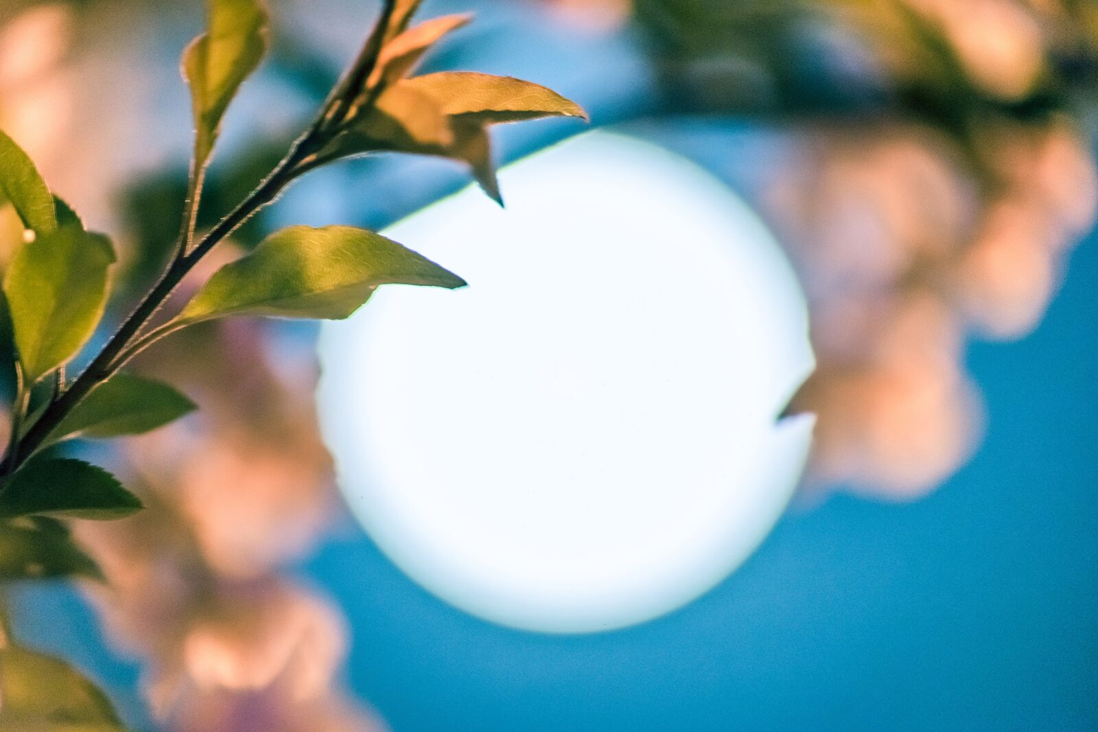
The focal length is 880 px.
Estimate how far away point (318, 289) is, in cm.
13.8
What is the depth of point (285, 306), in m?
0.135
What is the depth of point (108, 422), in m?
0.162
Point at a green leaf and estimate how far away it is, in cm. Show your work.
Pixel: (313, 274)
Endpoints: (177, 318), (464, 281)
Size in the image = sqrt((464 - 177)^2 + (318 - 281)^2) = 289 px
True size ≈ 4.5 cm
Distance = focal length * true size / size in the image = 880 * 4.5 / 289 = 13.7 cm
